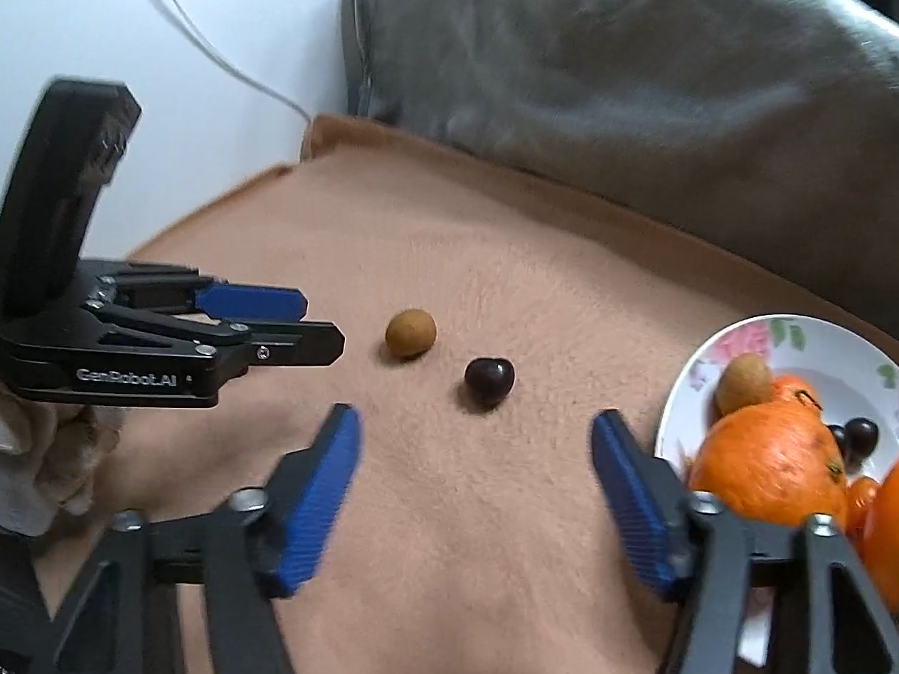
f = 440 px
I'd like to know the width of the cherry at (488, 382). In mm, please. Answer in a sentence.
To grasp the cherry at (488, 382), the gripper must open about 23 millimeters.
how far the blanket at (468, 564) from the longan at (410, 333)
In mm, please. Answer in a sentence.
The actual distance between the blanket at (468, 564) and the longan at (410, 333) is close to 117 millimeters.
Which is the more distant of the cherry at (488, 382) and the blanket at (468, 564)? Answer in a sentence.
Of the cherry at (488, 382) and the blanket at (468, 564), the more distant from the viewpoint is the cherry.
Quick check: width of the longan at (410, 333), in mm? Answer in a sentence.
To fit around the longan at (410, 333), the fingers should spread 27 millimeters.
